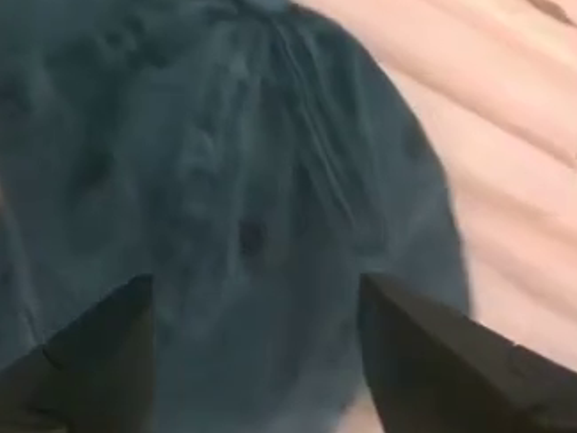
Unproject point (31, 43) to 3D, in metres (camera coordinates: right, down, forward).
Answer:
(-0.071, -0.048, 0.151)

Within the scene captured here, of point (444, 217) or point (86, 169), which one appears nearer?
point (86, 169)

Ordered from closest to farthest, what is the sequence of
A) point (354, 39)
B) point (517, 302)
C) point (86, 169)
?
1. point (86, 169)
2. point (354, 39)
3. point (517, 302)

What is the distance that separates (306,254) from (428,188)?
49 mm

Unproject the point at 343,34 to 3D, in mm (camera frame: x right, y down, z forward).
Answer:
(17, -57, 182)

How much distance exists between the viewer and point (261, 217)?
167 millimetres

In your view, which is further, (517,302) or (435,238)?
(517,302)

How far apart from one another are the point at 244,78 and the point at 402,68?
0.304 feet

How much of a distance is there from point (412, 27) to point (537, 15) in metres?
0.05

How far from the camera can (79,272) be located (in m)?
0.16

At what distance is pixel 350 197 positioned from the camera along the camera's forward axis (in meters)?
0.18

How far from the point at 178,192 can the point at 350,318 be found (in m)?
0.07

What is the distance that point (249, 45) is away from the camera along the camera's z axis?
0.542ft

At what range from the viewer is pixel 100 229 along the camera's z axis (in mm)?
156

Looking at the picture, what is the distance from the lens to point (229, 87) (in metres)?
0.16

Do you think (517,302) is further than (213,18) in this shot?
Yes

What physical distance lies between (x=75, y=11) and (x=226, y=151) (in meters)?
0.06

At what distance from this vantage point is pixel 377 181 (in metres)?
0.18

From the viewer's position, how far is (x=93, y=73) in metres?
0.15

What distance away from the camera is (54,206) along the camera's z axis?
0.510ft

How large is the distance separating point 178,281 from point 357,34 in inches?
5.06

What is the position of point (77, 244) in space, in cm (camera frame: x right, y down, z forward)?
(-6.0, 0.8, 15.6)

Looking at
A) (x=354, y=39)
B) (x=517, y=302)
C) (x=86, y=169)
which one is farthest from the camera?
(x=517, y=302)
